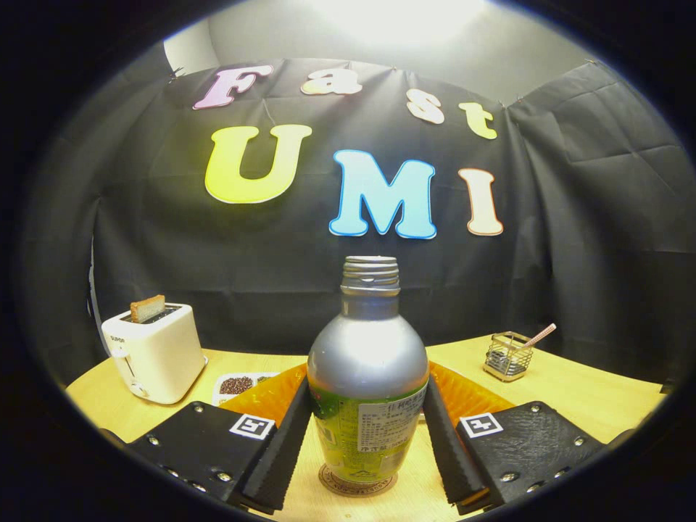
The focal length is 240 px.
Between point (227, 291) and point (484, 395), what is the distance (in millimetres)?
622

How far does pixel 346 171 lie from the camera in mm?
640

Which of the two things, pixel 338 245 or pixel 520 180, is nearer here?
pixel 338 245

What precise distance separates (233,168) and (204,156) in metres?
0.12

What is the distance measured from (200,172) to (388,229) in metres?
0.60

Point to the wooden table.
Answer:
(586, 399)

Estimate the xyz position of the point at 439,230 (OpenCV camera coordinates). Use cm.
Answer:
(28.1, -10.9, 69.1)

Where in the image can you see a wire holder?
(509, 356)

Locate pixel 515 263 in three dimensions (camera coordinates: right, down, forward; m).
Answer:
(0.648, 0.004, 0.760)

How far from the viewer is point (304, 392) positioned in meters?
0.10

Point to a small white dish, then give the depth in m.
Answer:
[238,384], 0.352 m

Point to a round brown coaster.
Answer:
(356,488)

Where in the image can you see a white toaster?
(152, 354)

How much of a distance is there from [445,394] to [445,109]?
110.4cm

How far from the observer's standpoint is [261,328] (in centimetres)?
58.3

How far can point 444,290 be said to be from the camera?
685mm

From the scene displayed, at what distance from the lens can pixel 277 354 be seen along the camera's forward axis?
0.59 meters

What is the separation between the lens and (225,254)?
1.876 ft

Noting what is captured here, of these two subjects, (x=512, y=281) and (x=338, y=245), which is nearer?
(x=338, y=245)

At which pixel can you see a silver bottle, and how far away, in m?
[368,355], 0.094 m

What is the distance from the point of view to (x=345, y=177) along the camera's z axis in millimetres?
639

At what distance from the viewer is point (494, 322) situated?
28.57 inches

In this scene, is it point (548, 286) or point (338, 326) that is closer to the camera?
point (338, 326)
